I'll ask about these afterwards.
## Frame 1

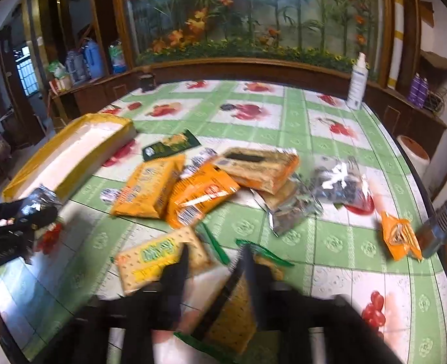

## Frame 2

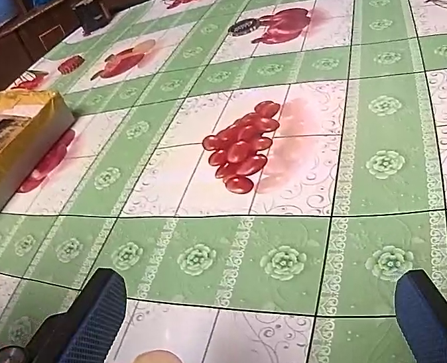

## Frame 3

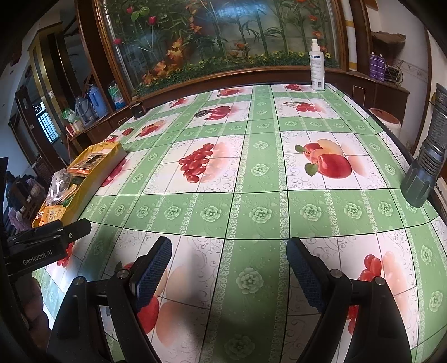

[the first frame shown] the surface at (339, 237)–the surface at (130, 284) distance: 22.1 cm
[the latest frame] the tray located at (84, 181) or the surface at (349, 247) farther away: the tray located at (84, 181)
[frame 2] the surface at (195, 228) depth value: 23.9 cm
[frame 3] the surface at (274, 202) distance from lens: 17.8 cm
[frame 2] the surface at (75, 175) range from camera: 33.2 cm
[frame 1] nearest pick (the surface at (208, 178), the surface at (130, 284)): the surface at (130, 284)
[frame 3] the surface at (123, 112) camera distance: 123.1 cm
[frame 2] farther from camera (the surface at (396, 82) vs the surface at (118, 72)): the surface at (118, 72)
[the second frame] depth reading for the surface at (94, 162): 33.6 cm
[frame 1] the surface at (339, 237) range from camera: 19.3 cm
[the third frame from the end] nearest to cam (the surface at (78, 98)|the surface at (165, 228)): the surface at (165, 228)
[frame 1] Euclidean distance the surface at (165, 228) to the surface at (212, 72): 124.7 cm
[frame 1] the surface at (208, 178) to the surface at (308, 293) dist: 16.3 cm
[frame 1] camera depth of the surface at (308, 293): 15.3 cm
